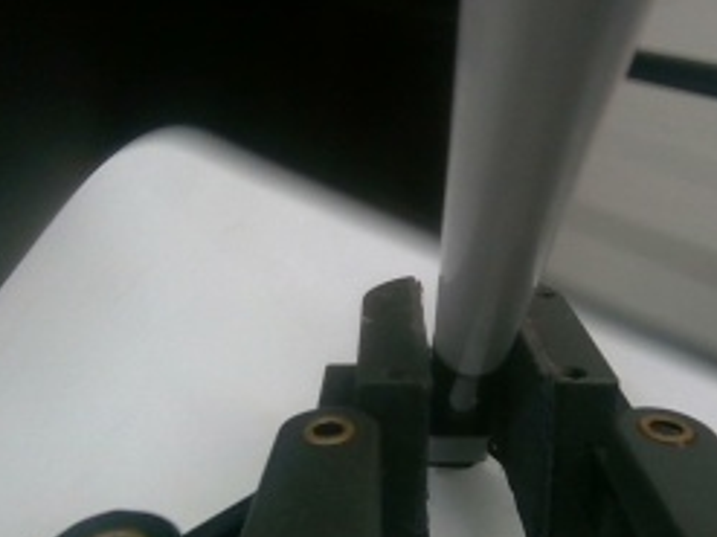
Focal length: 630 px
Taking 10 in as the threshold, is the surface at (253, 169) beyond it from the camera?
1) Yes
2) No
2
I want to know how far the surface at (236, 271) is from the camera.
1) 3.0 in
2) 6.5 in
2
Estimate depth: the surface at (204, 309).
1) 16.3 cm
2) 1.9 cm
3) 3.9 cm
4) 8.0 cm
1
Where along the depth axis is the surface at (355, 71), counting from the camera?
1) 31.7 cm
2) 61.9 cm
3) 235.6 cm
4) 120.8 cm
4
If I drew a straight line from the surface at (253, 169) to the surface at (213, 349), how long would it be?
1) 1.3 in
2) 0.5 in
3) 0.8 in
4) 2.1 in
4
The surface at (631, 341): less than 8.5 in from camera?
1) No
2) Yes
2
